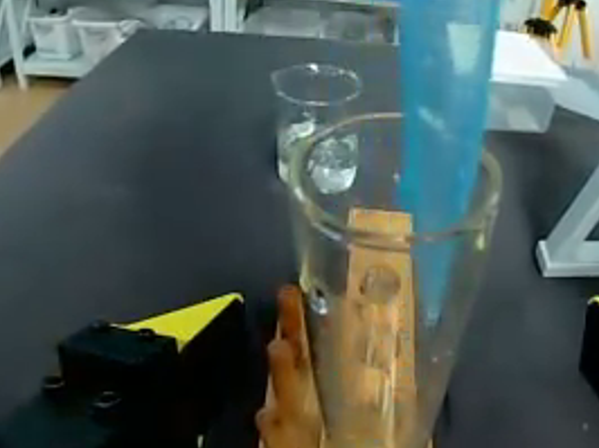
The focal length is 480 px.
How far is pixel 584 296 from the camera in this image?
0.280 m

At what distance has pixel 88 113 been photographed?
1.499ft

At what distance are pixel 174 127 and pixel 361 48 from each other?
283 mm

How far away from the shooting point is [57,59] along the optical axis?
205.5 cm

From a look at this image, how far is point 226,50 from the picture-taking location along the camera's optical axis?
0.579 m

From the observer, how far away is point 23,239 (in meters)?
0.323

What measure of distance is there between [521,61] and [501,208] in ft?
0.586

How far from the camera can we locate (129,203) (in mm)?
358

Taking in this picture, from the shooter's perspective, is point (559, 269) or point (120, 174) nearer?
point (559, 269)

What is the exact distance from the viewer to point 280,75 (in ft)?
1.118

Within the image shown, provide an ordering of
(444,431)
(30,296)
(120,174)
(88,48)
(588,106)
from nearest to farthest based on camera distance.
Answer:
(444,431)
(30,296)
(120,174)
(588,106)
(88,48)

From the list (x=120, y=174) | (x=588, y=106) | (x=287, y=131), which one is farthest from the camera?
(x=588, y=106)

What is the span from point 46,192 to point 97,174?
0.050m

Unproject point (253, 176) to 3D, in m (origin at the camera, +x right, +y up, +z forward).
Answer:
(-0.038, 0.037, 0.385)

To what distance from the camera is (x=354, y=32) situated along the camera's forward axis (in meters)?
1.928

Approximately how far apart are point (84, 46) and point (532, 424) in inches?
87.93

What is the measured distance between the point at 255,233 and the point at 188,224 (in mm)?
51

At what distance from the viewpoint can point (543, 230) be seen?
13.01 inches

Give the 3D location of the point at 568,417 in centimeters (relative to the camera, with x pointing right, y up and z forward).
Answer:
(13.9, -11.5, 21.8)

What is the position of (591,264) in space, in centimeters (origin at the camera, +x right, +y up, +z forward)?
(19.9, -3.5, 28.6)

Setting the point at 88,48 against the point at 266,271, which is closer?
the point at 266,271

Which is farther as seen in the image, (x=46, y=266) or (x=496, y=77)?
(x=496, y=77)

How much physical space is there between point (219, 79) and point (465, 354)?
394mm
